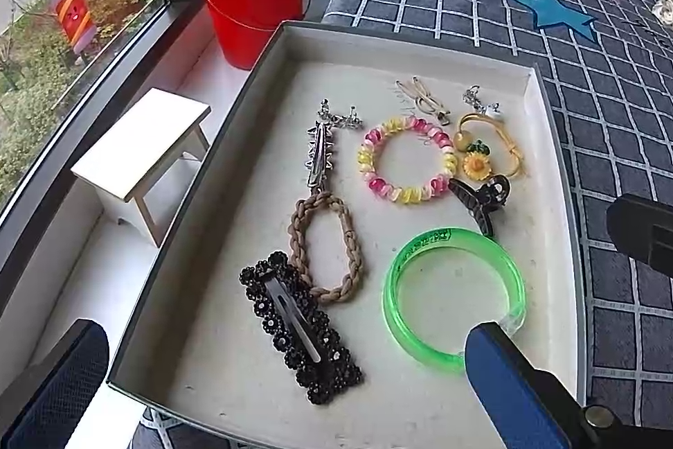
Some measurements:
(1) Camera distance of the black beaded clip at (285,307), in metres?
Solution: Roughly 0.206 m.
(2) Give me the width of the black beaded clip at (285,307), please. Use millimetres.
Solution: Roughly 29 mm.
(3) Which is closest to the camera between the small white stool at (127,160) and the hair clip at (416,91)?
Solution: The hair clip.
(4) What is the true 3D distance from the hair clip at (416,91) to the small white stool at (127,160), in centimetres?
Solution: Roughly 65.7 cm.
